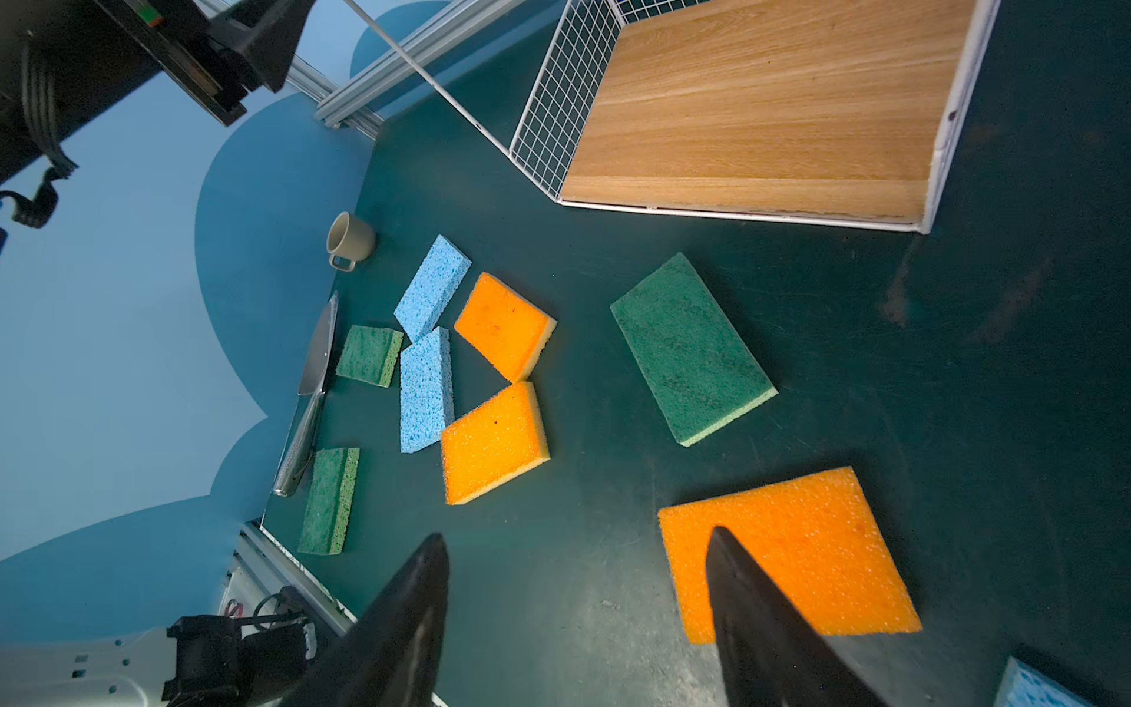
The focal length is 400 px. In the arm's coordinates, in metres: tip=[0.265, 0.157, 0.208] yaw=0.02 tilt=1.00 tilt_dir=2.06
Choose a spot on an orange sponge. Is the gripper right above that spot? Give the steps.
Orange sponge: pixel (803, 524)
Going straight down, the gripper lands at: (752, 526)
Gap right in the picture ≈ 0.030 m
Gap up in the picture ≈ 0.003 m
Picture right, in the arm's axes = (cos(yaw), sin(yaw)) = (cos(0.02), sin(0.02)) = (1.000, 0.020)
Picture up, in the arm's axes = (-sin(yaw), cos(yaw)) = (-0.020, 1.000)
Move = gap right · picture right + gap up · picture up = 0.030 · (1.000, 0.020) + 0.003 · (-0.020, 1.000) = (0.030, 0.004) m
New position = tip + move = (0.265, 0.157) + (0.030, 0.004) = (0.295, 0.161) m
Length of the move = √(0.030² + 0.004²) = 0.030 m
Lined up (within 0.02 m)? 0.030 ≥ 0.02, so no
